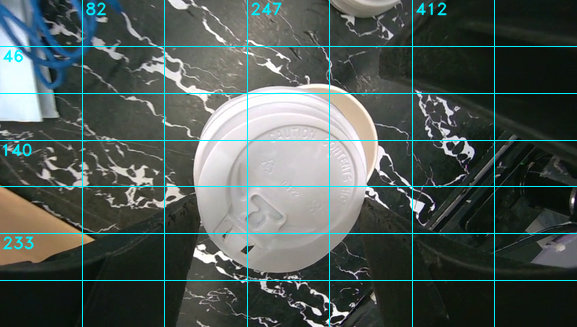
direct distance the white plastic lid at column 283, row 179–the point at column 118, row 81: 21.2 cm
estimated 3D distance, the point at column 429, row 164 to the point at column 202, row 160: 27.2 cm
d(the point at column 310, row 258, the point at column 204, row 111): 18.3 cm
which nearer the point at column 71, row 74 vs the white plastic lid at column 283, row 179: The white plastic lid at column 283, row 179
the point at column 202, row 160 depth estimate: 12.4 cm
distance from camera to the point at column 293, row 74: 27.8 cm
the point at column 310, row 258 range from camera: 14.5 cm
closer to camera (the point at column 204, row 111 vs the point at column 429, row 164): The point at column 204, row 111
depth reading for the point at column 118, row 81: 25.9 cm
